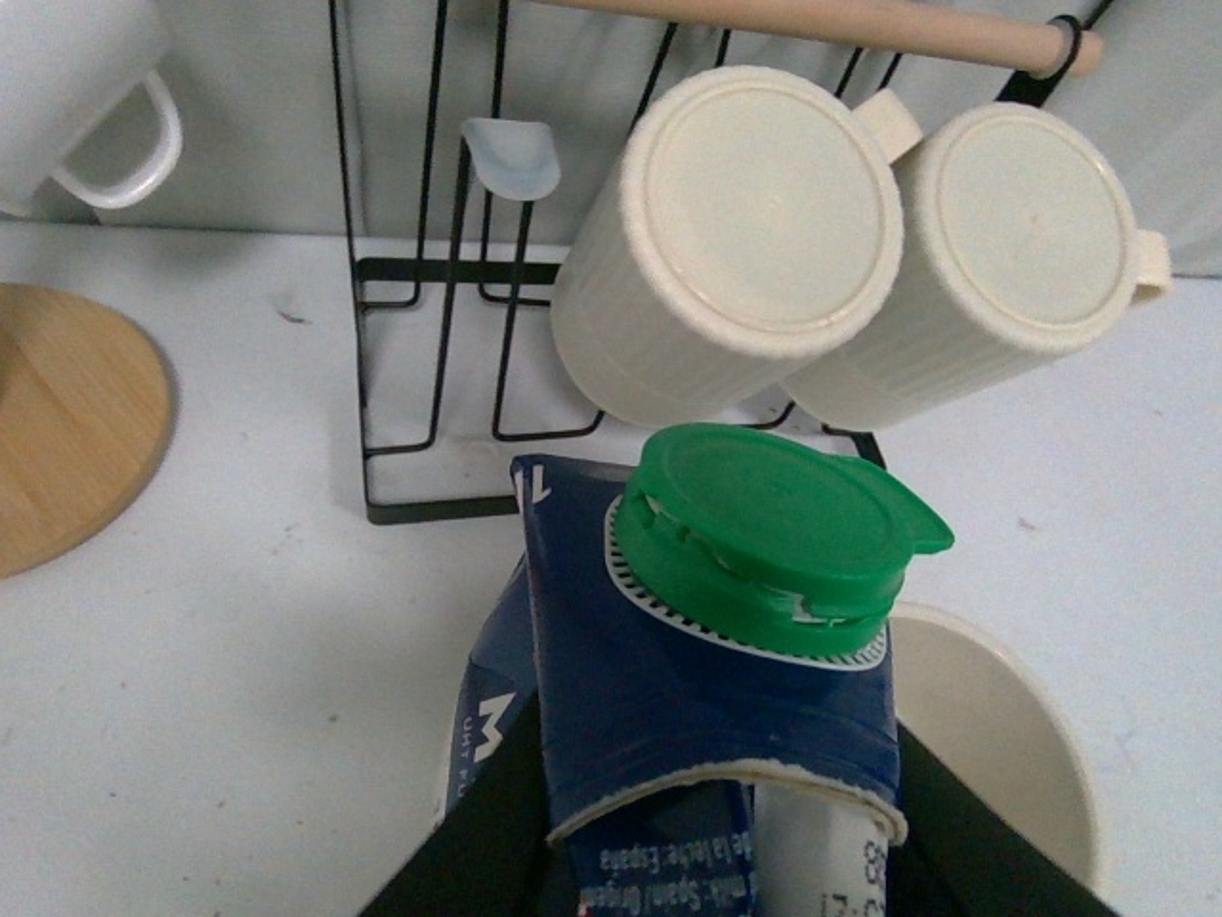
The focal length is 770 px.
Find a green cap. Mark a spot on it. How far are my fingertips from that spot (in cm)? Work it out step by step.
Where the fingertips would meet: pixel (677, 631), depth ~ 10.2 cm
Green cap: pixel (774, 526), depth ~ 7.3 cm
Ahead = object depth - fingertip depth = 7.3 - 10.2 = -2.9 cm
Right of the fingertips ~ 0.7 cm
Down from the fingertips ~ -1.6 cm
Straight-line distance = sqrt(ahead**2 + right**2 + down**2) = sqrt((-2.9)**2 + 0.7**2 + (-1.6)**2) = 3.4 cm
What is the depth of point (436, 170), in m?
0.31
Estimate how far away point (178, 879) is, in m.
0.21
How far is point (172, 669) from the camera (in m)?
0.24
